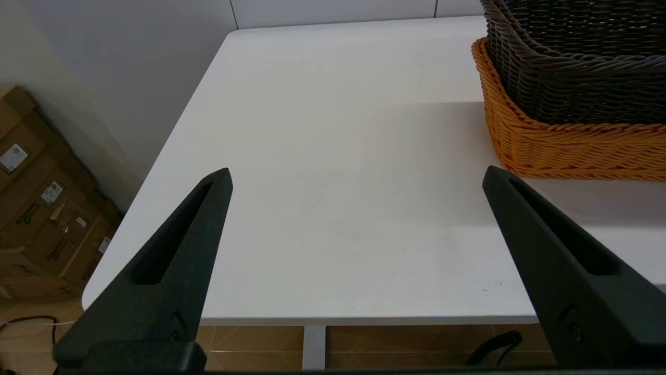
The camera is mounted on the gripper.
line length the orange basket @ column 561, row 149 to the dark brown basket @ column 577, row 57 (mm): 84
shallower of the orange basket @ column 561, row 149 and the dark brown basket @ column 577, row 57: dark brown basket
range the point at column 136, row 279 to the point at column 225, row 23 (mm): 730
closer: the point at column 436, row 171 or the point at column 172, row 17: point at column 436, row 171
